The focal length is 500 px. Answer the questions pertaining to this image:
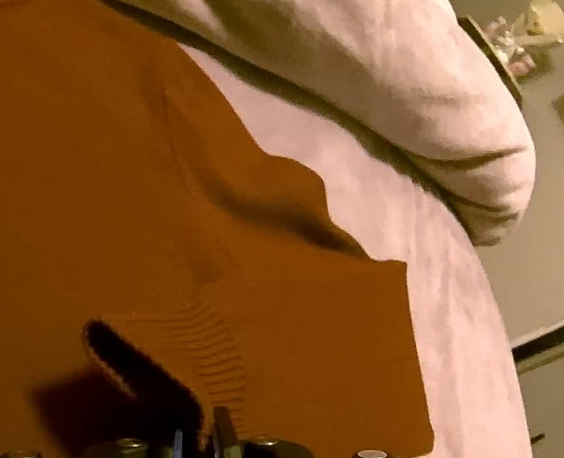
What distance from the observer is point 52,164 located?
0.654 feet

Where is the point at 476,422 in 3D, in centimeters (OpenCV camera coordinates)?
(18.6, 16.9, 40.9)

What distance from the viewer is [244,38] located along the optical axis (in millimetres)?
373

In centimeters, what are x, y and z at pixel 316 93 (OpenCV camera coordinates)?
(3.4, -12.6, 44.8)

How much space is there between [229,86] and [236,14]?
2.26 inches

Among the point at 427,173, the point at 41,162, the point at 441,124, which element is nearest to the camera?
the point at 41,162

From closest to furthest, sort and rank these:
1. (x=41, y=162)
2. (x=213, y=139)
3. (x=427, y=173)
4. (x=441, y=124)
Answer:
(x=41, y=162)
(x=213, y=139)
(x=441, y=124)
(x=427, y=173)

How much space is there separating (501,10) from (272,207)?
259.6cm

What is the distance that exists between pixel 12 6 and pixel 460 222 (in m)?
0.610

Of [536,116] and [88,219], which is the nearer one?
[88,219]

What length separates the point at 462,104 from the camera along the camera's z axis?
517 millimetres

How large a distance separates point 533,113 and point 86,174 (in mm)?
2261

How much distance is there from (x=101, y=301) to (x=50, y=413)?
0.052m

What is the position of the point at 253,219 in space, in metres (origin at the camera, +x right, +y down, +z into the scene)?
(-0.016, -0.006, 0.290)

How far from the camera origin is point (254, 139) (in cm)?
35.7

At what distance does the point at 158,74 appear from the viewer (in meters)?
0.290

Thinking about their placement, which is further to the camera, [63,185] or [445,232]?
[445,232]

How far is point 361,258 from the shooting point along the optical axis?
34.8cm

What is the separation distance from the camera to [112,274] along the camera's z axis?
19.3cm

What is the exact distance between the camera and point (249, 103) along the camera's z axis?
38.0 cm

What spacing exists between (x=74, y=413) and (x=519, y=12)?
2.725 meters

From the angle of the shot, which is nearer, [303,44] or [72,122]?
[72,122]

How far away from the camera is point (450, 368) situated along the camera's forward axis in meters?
0.419
